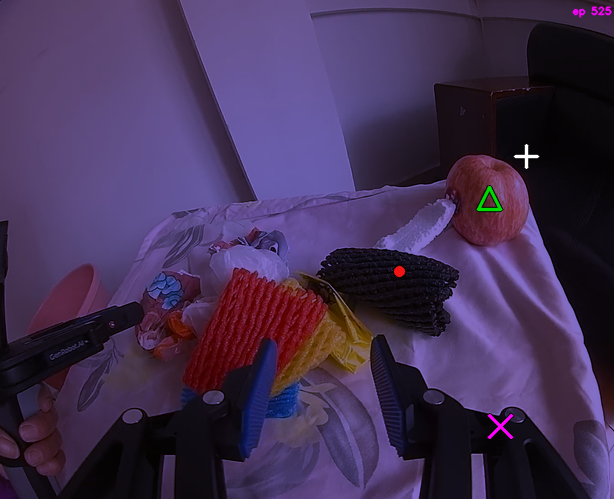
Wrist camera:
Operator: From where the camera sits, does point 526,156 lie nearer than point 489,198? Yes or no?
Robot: no
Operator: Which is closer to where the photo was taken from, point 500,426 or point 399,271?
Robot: point 500,426
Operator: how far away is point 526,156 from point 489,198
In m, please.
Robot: 0.681
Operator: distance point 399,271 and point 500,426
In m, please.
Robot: 0.125
